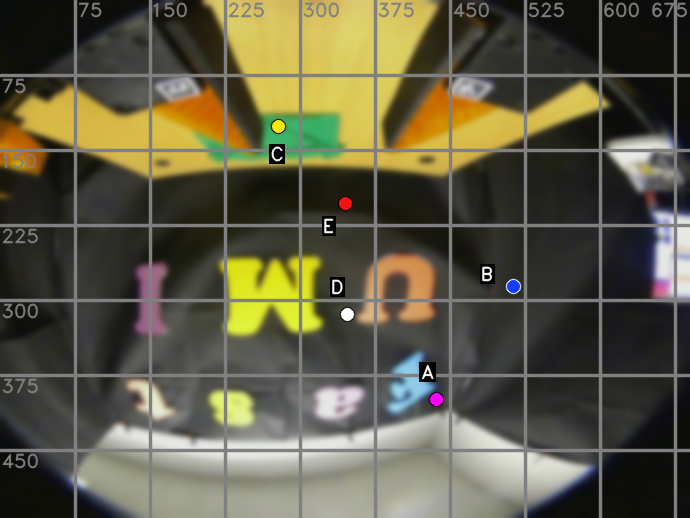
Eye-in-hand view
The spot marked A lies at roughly ninety centimetres from the camera.
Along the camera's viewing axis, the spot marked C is forty-two centimetres out.
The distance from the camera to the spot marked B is seventy-three centimetres.
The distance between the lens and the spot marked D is seventy-nine centimetres.
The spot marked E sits seventy-six centimetres from the camera.
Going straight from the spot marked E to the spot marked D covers forty-three centimetres.
